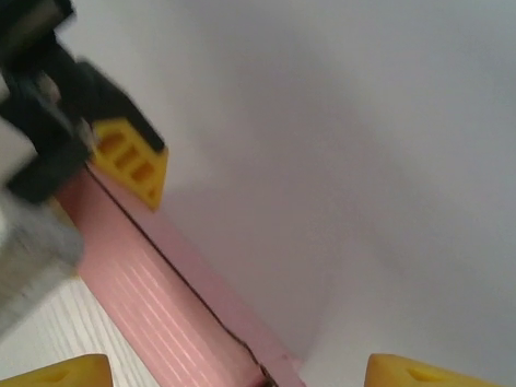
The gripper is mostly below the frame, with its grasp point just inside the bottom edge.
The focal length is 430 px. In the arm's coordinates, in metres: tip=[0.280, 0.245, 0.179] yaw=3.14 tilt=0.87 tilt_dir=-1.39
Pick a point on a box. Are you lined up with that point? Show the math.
Box: pixel (171, 319)
Spot straight below the gripper: (275, 376)
Gap right in the picture ≈ -0.037 m
Gap up in the picture ≈ 0.019 m
Picture right, in the arm's axes = (cos(yaw), sin(yaw)) = (cos(3.14), sin(3.14)) = (-1.000, 0.002)
Picture up, in the arm's axes = (-sin(yaw), cos(yaw)) = (-0.002, -1.000)
Move = gap right × picture right + gap up × picture up = -0.037 × (-1.000, 0.002) + 0.019 × (-0.002, -1.000) = (0.037, -0.019) m
New position = tip + move = (0.280, 0.245) + (0.037, -0.019) = (0.317, 0.226) m
Distance to move = √(0.037² + (-0.019)²) = 0.042 m
Lined up (within 0.02 m)? 0.042 ≥ 0.02, so no
